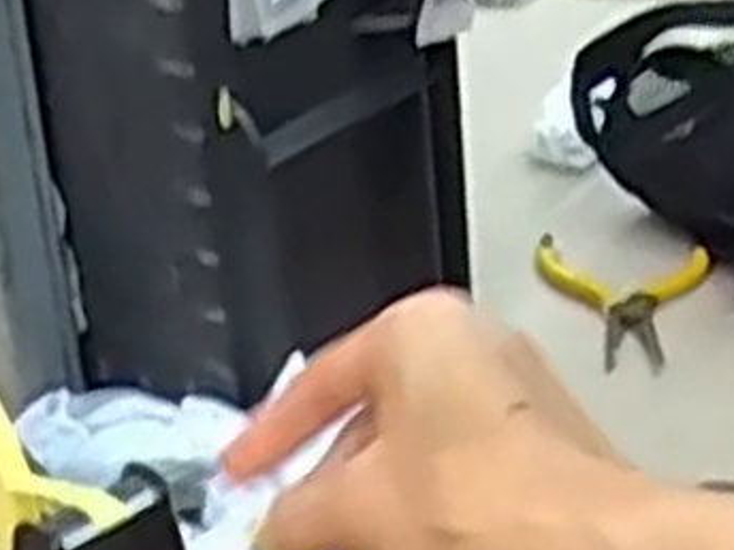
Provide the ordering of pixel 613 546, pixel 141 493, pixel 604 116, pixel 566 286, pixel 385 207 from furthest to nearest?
pixel 604 116
pixel 566 286
pixel 385 207
pixel 141 493
pixel 613 546

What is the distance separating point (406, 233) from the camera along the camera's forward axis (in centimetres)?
67.0

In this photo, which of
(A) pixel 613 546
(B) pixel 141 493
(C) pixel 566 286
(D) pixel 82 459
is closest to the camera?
(A) pixel 613 546

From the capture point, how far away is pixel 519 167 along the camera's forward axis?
88.2 cm

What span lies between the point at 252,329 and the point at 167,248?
4.3 centimetres

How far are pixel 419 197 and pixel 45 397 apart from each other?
0.164m

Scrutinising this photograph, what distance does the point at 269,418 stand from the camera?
0.452 metres

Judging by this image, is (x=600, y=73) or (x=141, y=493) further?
(x=600, y=73)

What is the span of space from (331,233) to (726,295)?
0.186 meters

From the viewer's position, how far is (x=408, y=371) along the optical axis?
397 millimetres

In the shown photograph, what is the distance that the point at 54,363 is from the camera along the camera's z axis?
634 mm

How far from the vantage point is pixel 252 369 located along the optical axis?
1.987 ft

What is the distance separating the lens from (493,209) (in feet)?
2.732

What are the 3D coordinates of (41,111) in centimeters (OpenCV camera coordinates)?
(-11.8, -6.0, 61.2)

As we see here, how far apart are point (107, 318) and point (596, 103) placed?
29.8 cm

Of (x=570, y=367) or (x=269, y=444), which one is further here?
(x=570, y=367)

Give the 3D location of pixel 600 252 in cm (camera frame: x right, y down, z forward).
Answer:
(11.3, -1.1, 80.3)

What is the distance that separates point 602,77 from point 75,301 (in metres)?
0.314

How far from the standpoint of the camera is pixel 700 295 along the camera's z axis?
2.402 ft

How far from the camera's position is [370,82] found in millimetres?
622

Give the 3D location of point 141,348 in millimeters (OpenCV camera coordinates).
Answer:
(-86, 28, 644)

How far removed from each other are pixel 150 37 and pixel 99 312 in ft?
0.430
